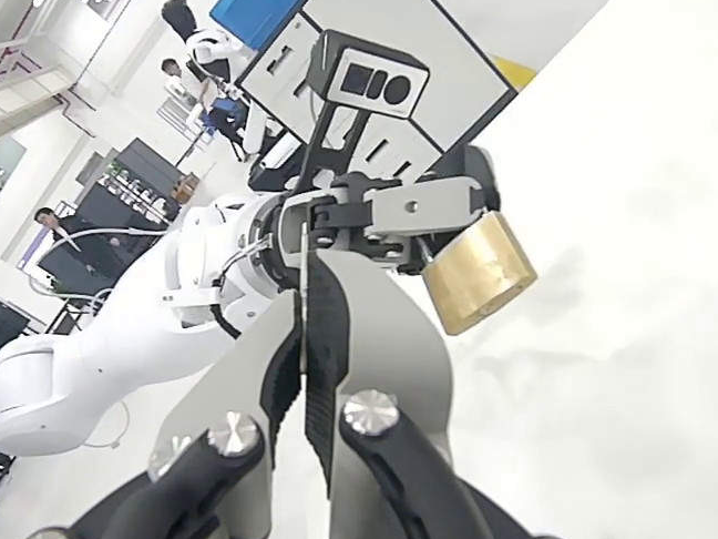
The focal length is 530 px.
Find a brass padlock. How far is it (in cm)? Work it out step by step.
Pixel: (484, 266)
Opposite edges: (433, 300), (519, 244)
Apparent size = √((519 - 433)² + (300 - 244)²) = 103 px
Actual size ≈ 4.2 cm
Distance = focal length × actual size / apparent size = 530 × 4.2 / 103 = 21.6 cm
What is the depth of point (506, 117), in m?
0.585
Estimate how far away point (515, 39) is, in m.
2.489
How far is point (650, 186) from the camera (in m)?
0.358
